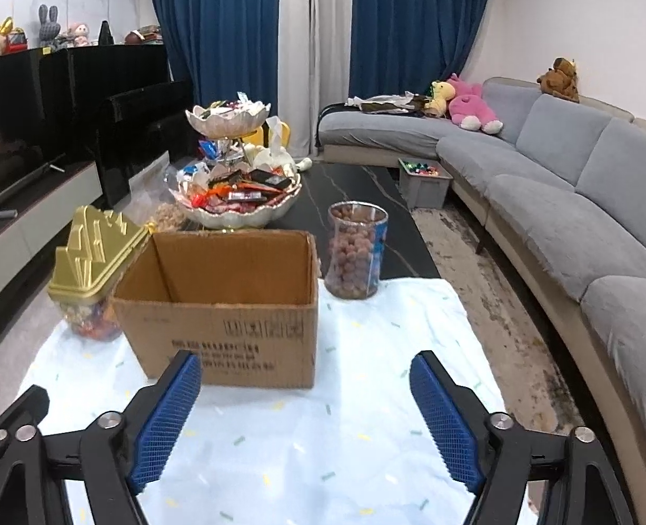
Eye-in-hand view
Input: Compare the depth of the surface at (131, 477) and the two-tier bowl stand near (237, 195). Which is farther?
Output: two-tier bowl stand near (237, 195)
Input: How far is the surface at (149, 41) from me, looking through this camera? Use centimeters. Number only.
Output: 197.0
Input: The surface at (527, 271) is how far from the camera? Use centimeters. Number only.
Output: 103.2
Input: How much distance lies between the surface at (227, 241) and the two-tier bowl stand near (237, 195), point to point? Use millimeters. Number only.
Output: 221
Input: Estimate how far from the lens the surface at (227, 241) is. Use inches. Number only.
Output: 17.2
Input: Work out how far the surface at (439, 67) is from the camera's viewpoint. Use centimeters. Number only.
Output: 231.3
